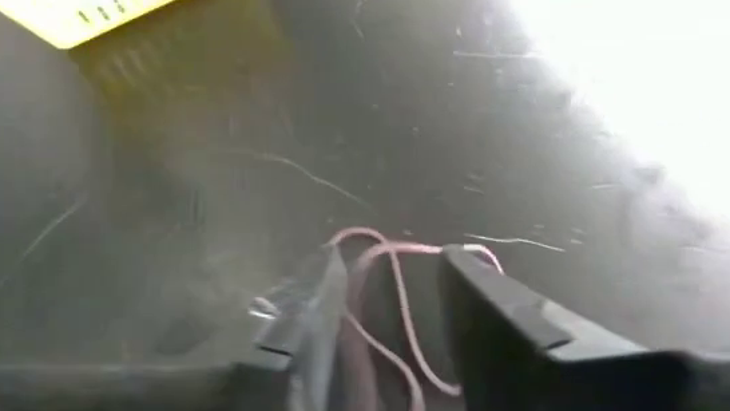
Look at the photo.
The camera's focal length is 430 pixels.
[INFO] further back: pixel (x=96, y=344) or pixel (x=456, y=113): pixel (x=456, y=113)
[INFO] 3D dist pixel (x=96, y=344) to pixel (x=401, y=236) (m): 0.112
[INFO] depth of pixel (x=503, y=300) (m): 0.076
[INFO] additional distance pixel (x=548, y=138) beyond pixel (x=289, y=297) (m): 0.104
[INFO] lens-to-pixel (x=401, y=236) distance (m): 0.163
